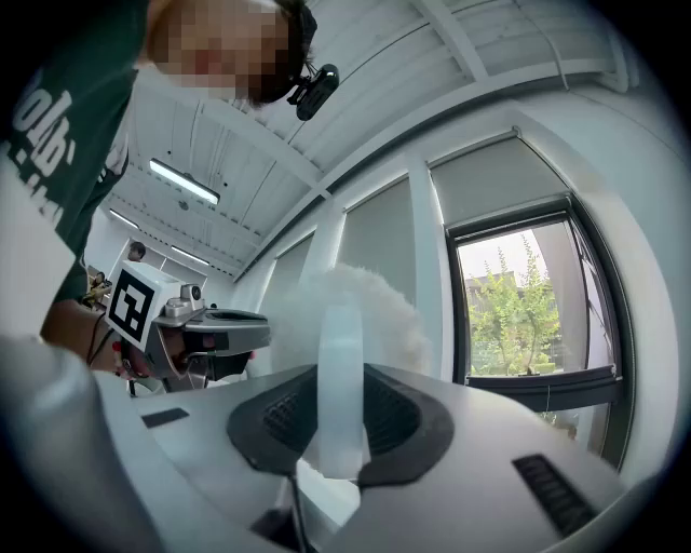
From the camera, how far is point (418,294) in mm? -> 550 mm.
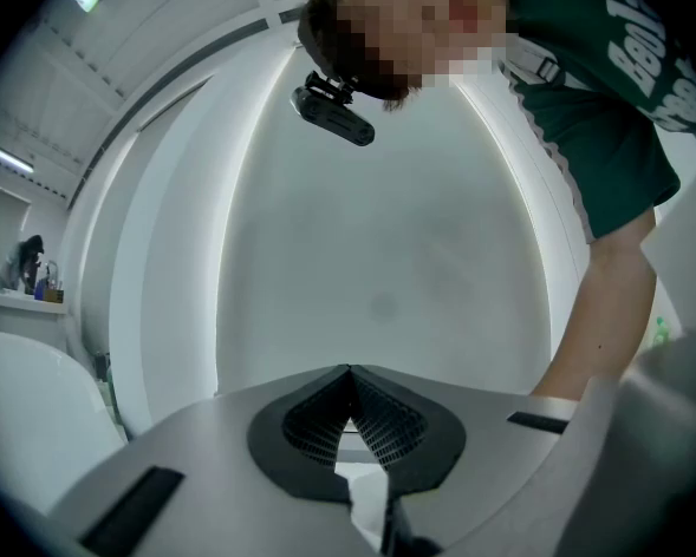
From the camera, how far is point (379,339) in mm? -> 307 mm.
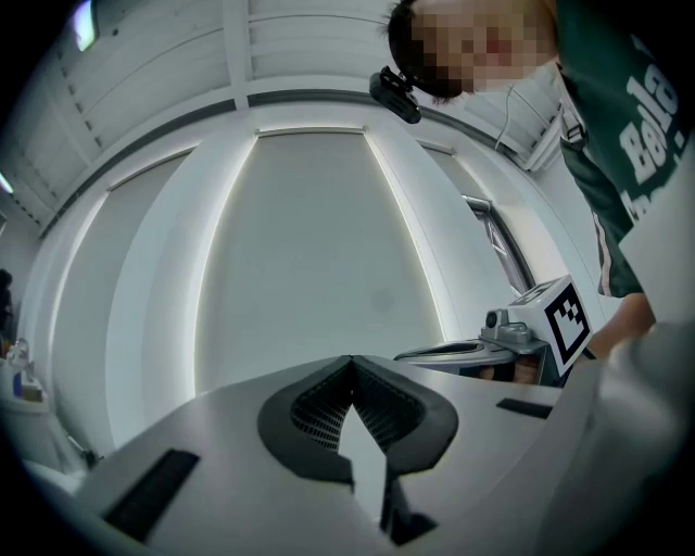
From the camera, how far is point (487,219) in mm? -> 916 mm.
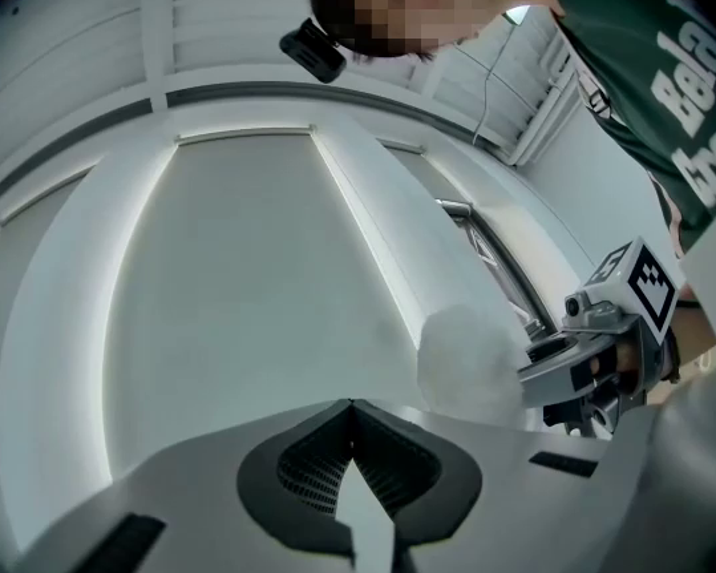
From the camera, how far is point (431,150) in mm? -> 1301 mm.
